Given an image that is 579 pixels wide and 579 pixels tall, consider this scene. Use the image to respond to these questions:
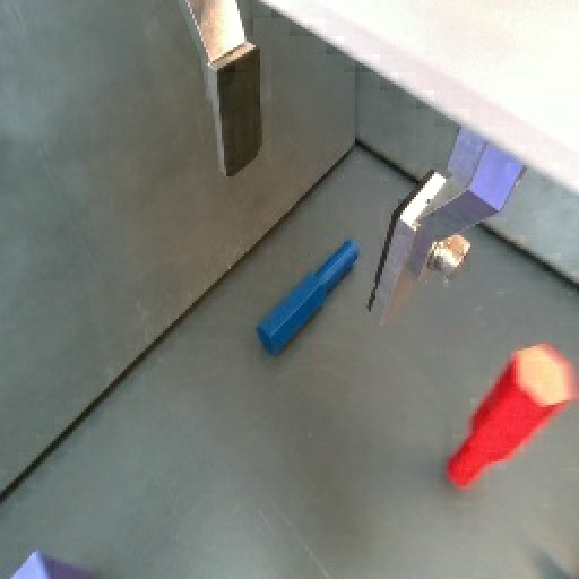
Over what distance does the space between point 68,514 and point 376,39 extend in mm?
261

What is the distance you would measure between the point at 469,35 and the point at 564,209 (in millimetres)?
300

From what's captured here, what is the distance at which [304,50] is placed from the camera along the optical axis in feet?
1.109

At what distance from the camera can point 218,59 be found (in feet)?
0.461

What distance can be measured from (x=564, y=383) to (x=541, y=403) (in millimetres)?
13

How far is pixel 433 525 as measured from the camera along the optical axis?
0.214 meters

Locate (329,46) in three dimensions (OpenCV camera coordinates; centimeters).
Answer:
(4.7, -18.5, 35.3)

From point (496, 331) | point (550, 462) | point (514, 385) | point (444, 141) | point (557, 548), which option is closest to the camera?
point (514, 385)

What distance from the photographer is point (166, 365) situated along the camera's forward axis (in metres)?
0.271

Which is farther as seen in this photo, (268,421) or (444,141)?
(444,141)

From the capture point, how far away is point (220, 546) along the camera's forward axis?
0.213m

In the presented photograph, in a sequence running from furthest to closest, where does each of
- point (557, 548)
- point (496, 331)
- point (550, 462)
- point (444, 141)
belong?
point (444, 141) → point (496, 331) → point (550, 462) → point (557, 548)

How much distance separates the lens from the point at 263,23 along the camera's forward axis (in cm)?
31.6

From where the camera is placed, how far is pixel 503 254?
0.311 meters

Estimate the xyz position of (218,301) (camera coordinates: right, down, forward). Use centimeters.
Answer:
(-5.4, 0.6, 29.8)

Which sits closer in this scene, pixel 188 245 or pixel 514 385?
pixel 514 385

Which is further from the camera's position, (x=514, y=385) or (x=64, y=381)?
(x=64, y=381)

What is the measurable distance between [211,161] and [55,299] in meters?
0.140

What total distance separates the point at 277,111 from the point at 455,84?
280 mm

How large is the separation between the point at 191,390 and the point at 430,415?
0.564 ft

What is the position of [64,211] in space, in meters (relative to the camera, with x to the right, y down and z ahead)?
(-0.149, -0.041, 0.239)

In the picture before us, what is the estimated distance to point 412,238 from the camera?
0.350ft

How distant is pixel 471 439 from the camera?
7.50 inches
